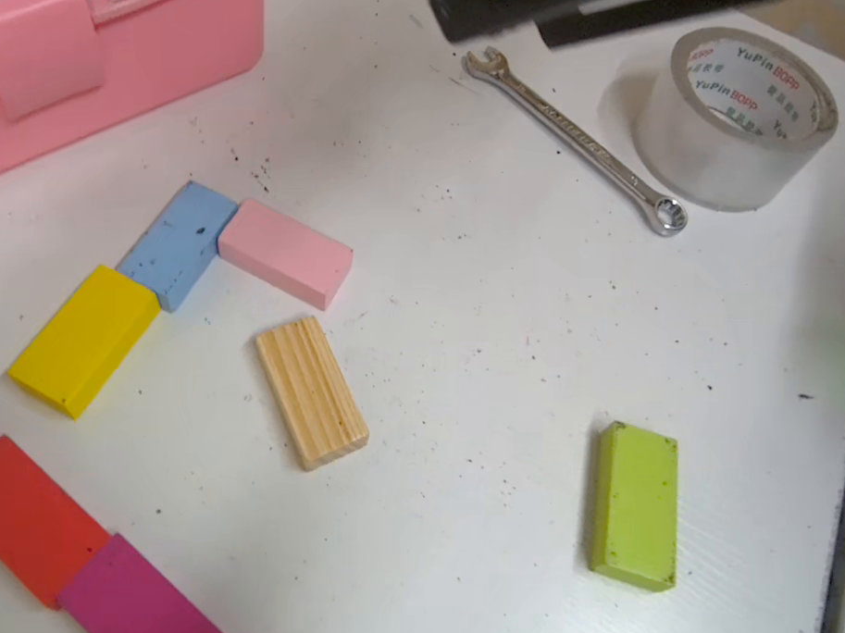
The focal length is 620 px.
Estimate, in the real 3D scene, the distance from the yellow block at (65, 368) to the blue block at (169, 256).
0.065 m
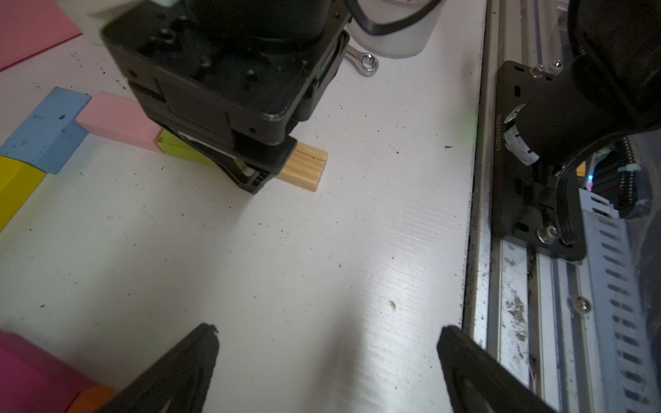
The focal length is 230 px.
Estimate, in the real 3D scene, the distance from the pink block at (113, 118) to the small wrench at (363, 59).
0.218 m
